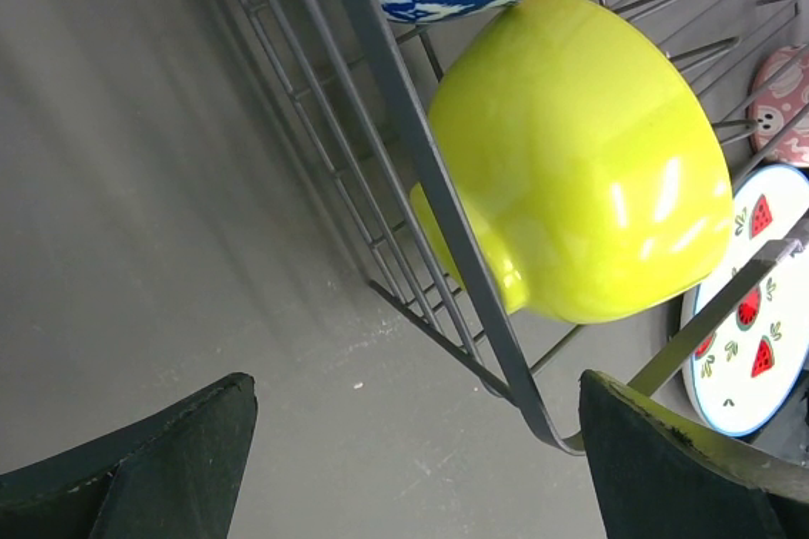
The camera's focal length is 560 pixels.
Query: Tapping the plate at [741, 371] on its right edge sends it which way, toward the centre or away from the centre of the image?
Result: Toward the centre
Query: Suppose the image is cut in two down the middle and only the right piece is saved. Is the yellow-green bowl at [582, 156] in the saved piece?
Result: Yes
